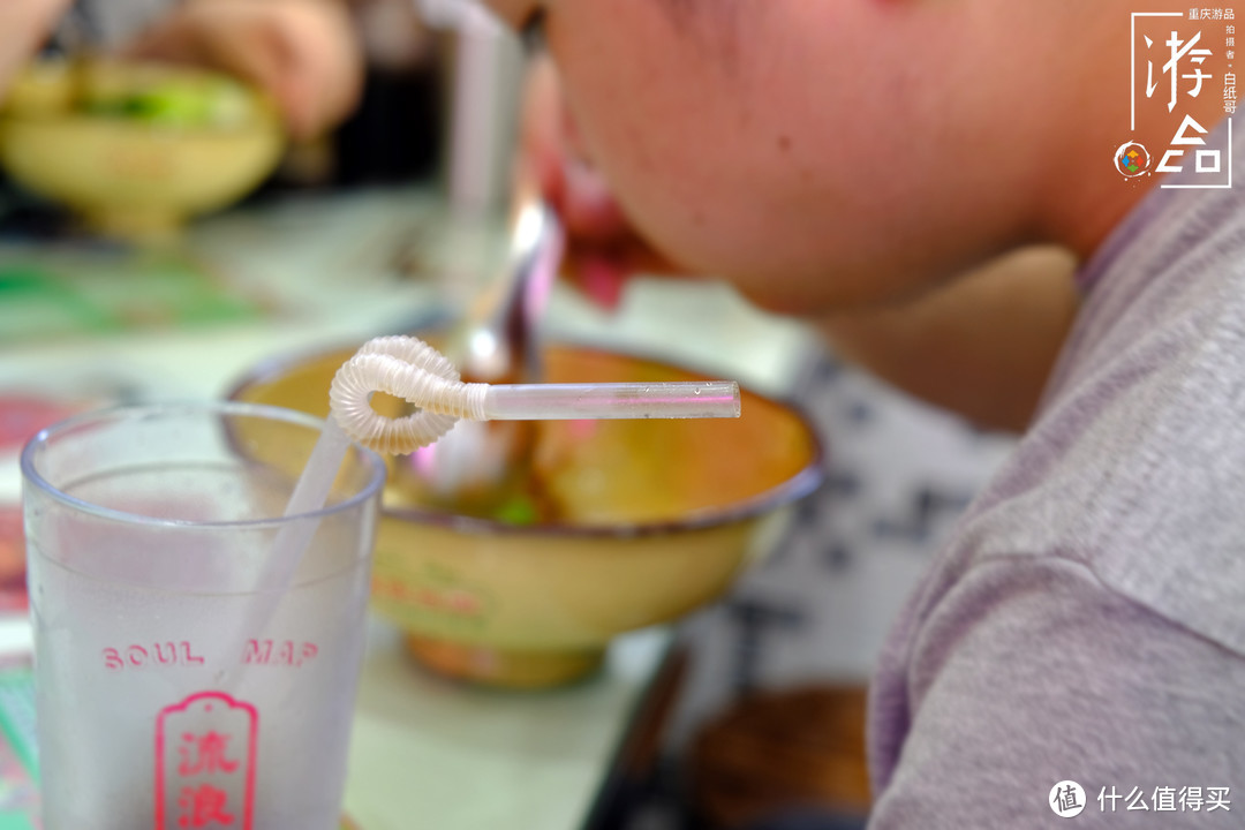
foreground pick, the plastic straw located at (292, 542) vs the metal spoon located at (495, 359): The plastic straw
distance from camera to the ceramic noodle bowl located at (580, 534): 46cm
